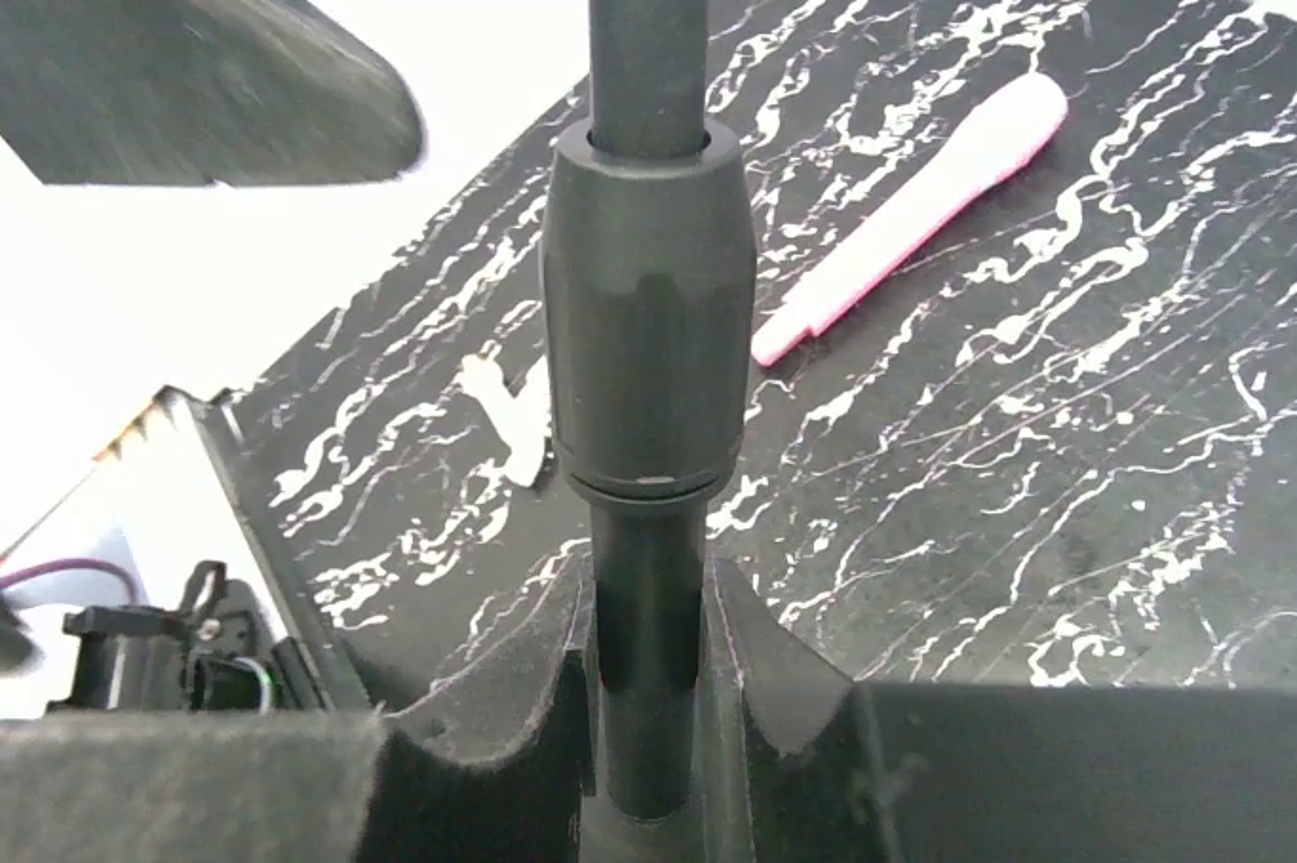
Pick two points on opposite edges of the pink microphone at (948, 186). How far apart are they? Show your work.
Real size ≈ 23.6 cm
Endpoints: (765, 366), (1054, 83)
Size in the image = sqrt((1054 - 765)^2 + (366 - 83)^2) = 404 px
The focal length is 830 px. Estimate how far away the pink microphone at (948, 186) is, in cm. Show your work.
Distance = focal length * real size / size in the image = 830 * 23.6 / 404 = 48.5 cm
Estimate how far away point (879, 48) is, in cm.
58.7
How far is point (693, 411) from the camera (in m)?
0.095
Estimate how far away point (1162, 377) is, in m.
0.435
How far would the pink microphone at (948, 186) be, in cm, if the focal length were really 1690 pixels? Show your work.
Distance = focal length * real size / size in the image = 1690 * 23.6 / 404 = 98.7 cm
